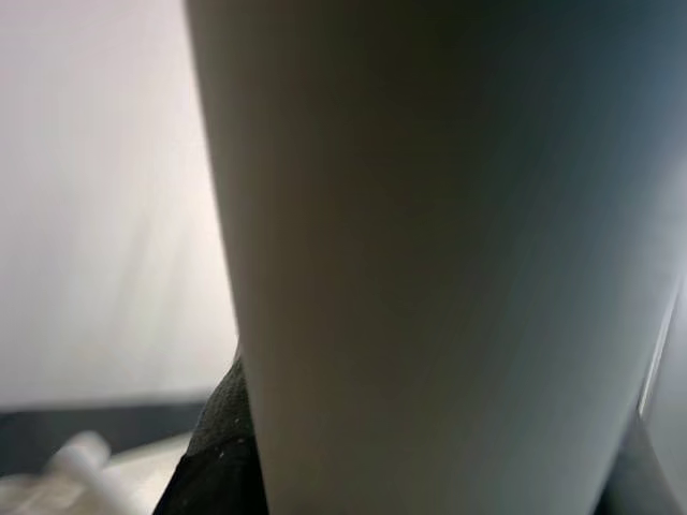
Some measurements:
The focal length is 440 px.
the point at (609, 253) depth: 50 mm
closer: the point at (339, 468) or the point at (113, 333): the point at (339, 468)
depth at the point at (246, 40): 46 mm
